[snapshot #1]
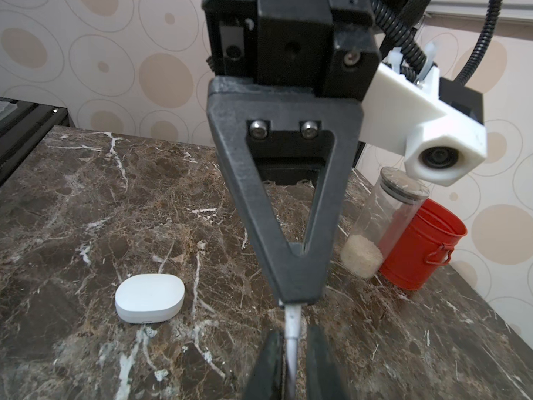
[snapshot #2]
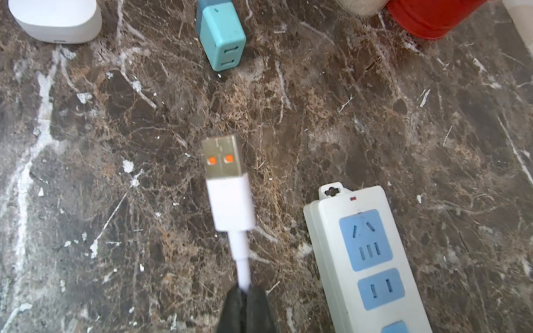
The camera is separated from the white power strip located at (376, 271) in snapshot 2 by 8 in.
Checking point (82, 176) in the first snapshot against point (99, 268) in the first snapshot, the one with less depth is point (99, 268) in the first snapshot.
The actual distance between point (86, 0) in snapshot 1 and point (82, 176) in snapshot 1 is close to 12 in.
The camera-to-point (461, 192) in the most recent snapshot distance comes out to 11 in.
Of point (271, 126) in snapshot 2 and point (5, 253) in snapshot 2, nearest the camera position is point (5, 253) in snapshot 2.
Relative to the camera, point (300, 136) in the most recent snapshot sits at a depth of 10 in.
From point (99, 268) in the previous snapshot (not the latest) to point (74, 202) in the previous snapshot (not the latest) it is 5 in.
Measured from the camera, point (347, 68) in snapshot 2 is 11 in away.
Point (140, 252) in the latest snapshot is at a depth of 8 in.
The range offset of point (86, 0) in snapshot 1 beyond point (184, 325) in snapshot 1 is 8 in.
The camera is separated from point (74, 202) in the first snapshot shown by 14 in.
